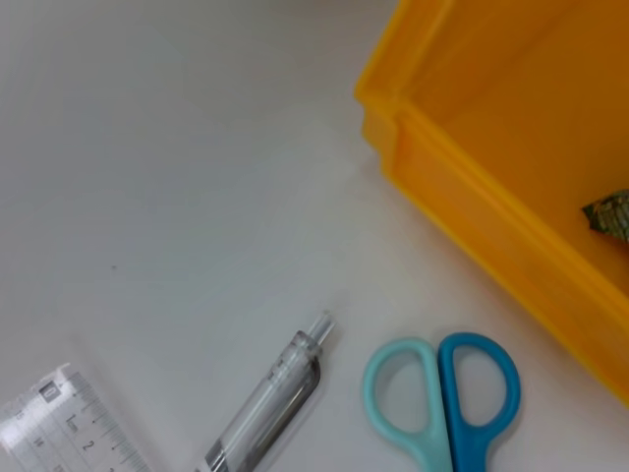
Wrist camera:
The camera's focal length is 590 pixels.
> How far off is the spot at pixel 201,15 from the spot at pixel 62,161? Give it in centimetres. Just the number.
8.1
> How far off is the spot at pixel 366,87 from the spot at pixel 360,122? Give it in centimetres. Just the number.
6.9
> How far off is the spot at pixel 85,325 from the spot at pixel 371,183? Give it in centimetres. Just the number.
11.4
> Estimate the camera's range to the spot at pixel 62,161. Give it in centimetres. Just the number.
22.3
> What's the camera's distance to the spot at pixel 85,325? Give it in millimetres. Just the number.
206
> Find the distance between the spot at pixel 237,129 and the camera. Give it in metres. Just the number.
0.230
